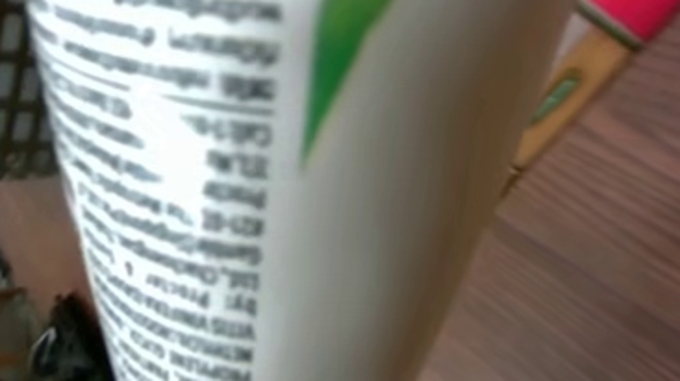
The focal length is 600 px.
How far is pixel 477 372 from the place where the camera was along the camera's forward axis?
13.22 inches

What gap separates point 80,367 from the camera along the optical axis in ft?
1.624

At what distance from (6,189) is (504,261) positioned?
58.0 centimetres

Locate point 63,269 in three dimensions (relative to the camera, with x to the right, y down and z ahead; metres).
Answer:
(-0.282, 0.081, 0.579)

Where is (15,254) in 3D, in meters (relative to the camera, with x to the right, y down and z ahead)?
(-0.371, 0.073, 0.641)

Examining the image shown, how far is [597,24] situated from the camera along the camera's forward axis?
0.299 m

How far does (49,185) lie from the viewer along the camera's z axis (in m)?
0.603

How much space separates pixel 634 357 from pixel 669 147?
0.319 feet

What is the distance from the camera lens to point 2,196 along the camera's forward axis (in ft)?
2.181

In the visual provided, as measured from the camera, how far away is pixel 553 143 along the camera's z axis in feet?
1.049

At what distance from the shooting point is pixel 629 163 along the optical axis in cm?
30.1

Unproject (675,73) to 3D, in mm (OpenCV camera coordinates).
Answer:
(147, -52, 293)

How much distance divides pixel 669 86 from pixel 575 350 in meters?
0.130

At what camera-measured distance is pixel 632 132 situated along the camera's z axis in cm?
30.1

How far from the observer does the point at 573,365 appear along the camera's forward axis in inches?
12.18
